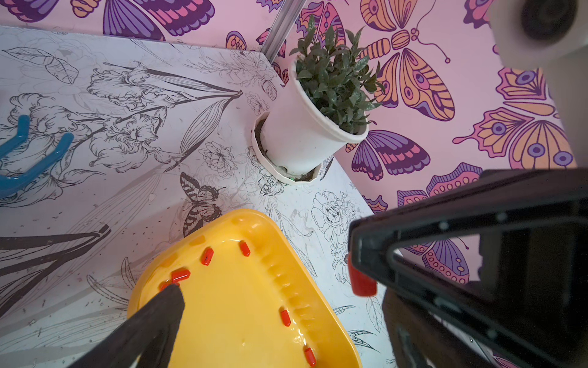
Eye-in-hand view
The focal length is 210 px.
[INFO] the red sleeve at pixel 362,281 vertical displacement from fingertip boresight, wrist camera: 13 mm up.
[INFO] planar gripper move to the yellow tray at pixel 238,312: 56 mm left, then 160 mm down.
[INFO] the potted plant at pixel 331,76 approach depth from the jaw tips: 266 mm.
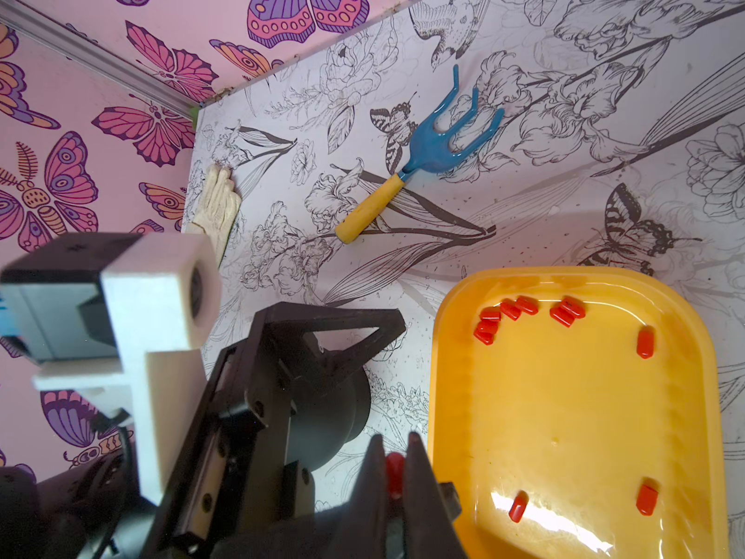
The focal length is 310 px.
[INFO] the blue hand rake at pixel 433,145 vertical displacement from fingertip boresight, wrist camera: 52 mm up.
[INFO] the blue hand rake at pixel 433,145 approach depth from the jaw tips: 305 mm.
